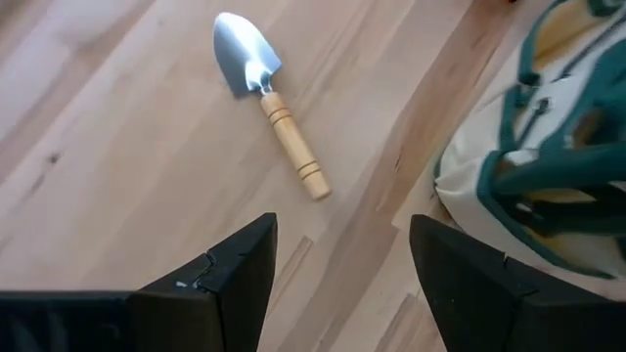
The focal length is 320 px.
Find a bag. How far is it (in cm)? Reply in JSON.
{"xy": [531, 166], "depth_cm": 14.6}
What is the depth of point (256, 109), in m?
0.265
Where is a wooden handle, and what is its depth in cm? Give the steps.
Location: (275, 108)
Edge pixels: (267, 94), (323, 197)
Apparent size = sqrt((323 - 267)^2 + (197 - 94)^2) = 117 px
True size: about 9.4 cm
Depth = focal length * true size / apparent size = 320 * 9.4 / 117 = 25.7 cm
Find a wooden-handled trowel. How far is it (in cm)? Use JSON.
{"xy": [248, 60], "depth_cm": 25.7}
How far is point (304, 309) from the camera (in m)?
0.255
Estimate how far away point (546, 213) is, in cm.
15.6
